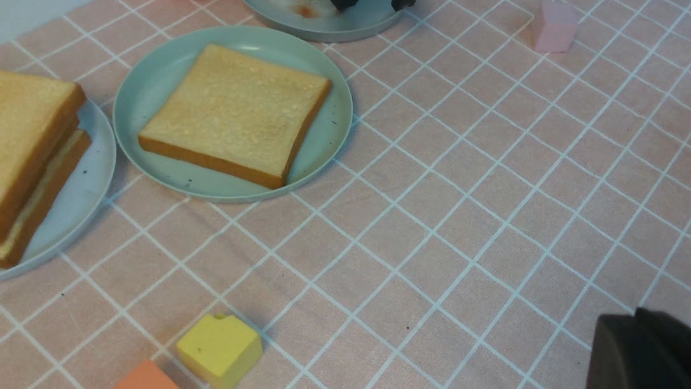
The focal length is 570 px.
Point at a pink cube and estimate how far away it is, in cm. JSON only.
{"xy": [555, 18], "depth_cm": 56.2}
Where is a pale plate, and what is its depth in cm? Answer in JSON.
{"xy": [80, 198], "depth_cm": 43.1}
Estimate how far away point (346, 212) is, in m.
0.46
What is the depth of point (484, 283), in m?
0.44
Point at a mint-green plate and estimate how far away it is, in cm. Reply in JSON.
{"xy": [154, 79], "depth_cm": 49.5}
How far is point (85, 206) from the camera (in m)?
0.43
